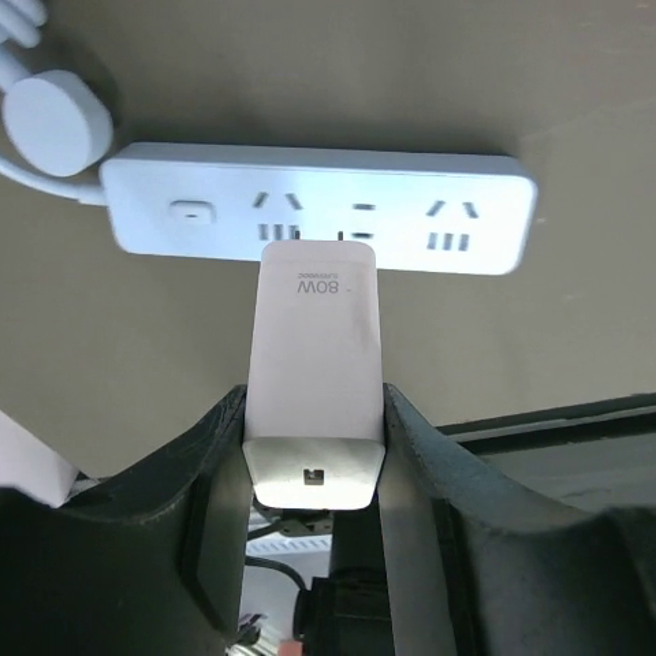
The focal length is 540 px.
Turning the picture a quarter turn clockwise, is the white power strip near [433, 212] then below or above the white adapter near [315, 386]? below
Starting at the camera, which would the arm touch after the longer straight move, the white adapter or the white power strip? the white power strip
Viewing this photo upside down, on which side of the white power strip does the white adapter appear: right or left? right
